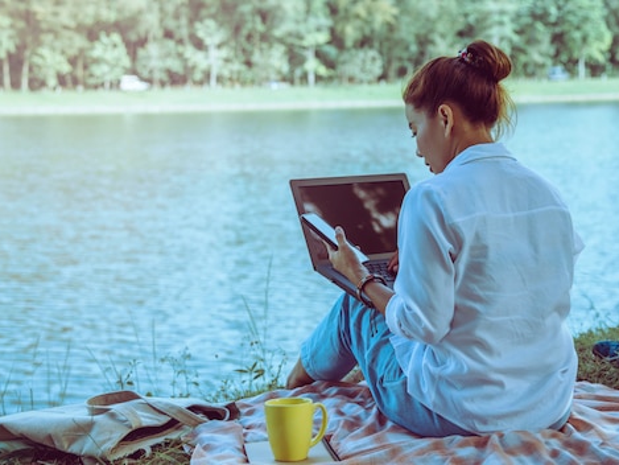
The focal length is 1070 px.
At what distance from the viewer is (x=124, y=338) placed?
721cm

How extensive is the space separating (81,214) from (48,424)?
11.5 meters

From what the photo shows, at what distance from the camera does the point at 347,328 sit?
2335 mm

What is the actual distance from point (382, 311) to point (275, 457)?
376 millimetres

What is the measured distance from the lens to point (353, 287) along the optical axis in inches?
83.2

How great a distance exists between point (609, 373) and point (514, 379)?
1.00 m

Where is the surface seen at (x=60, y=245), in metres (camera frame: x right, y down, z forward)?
(-2.64, 0.13, 11.34)

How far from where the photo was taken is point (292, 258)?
32.0ft

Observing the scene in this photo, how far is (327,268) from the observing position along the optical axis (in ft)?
7.46

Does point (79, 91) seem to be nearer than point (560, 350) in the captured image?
No

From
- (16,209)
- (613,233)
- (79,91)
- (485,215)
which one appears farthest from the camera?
(79,91)

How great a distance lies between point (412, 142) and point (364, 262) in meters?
20.9

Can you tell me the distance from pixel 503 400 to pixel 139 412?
82 centimetres

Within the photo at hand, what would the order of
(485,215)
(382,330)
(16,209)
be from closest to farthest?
(485,215) < (382,330) < (16,209)

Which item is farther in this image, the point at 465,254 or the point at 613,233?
the point at 613,233

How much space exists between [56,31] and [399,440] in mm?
40837

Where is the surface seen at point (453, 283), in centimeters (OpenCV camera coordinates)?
(24, 9, 179)

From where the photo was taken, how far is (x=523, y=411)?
1964mm

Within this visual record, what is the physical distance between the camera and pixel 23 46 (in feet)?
134

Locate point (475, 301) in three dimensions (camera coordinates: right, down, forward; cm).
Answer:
(29, 12, 183)

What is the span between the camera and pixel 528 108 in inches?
1263

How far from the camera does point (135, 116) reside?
108 ft

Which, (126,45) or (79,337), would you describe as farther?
(126,45)
